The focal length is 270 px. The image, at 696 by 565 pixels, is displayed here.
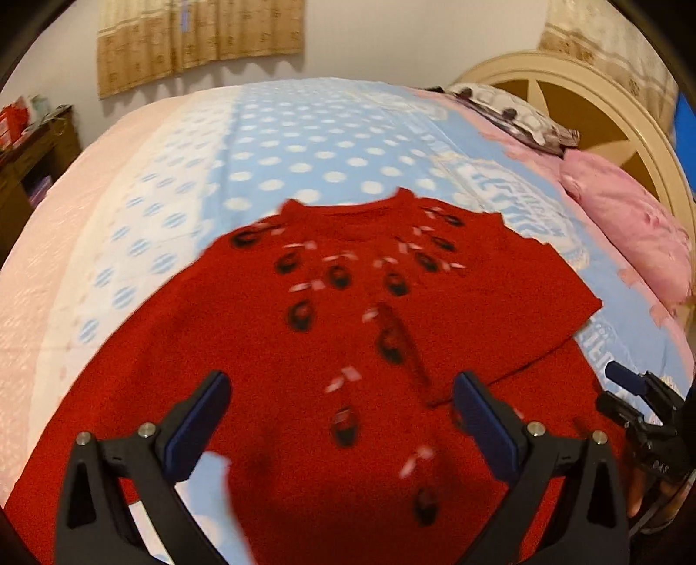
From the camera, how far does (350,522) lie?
4.24 inches

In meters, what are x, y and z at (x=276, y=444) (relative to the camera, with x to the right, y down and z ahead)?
(-0.038, 0.086, 0.133)

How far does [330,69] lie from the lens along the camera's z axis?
4.207ft

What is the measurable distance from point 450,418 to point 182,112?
823mm

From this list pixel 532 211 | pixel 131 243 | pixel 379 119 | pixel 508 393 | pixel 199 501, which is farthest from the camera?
pixel 379 119

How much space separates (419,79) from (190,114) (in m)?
1.798

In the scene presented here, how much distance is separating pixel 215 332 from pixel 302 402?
80mm

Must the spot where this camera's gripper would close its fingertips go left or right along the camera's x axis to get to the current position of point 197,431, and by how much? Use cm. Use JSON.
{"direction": "left", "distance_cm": 4.8}

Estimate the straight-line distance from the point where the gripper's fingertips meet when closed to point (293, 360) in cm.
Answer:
4.9

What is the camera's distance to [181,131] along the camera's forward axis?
0.393m

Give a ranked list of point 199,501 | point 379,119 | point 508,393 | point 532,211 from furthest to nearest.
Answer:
point 379,119, point 532,211, point 508,393, point 199,501

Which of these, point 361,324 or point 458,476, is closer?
point 458,476

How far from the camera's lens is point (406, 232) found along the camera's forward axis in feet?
0.845

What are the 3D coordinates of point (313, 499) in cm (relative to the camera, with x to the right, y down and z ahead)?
(-1.6, 11.3, 11.5)

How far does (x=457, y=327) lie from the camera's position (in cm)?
18.7

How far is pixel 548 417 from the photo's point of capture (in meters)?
0.138

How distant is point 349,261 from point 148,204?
0.270 metres

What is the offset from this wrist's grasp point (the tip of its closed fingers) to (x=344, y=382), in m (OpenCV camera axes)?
(0.002, 0.020, 0.032)

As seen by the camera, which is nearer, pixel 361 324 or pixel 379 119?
pixel 361 324

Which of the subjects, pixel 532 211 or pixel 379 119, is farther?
pixel 379 119

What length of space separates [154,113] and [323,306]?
0.870 m

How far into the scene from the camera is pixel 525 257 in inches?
9.86

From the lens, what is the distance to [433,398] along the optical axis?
15.2 cm

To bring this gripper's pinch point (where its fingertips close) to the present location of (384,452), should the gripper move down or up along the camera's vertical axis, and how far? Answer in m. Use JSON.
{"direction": "down", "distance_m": 0.057}

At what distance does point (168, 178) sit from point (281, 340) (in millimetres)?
305

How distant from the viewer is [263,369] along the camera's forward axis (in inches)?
6.36

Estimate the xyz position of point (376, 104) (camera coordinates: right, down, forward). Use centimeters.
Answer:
(9.1, -48.7, 54.9)
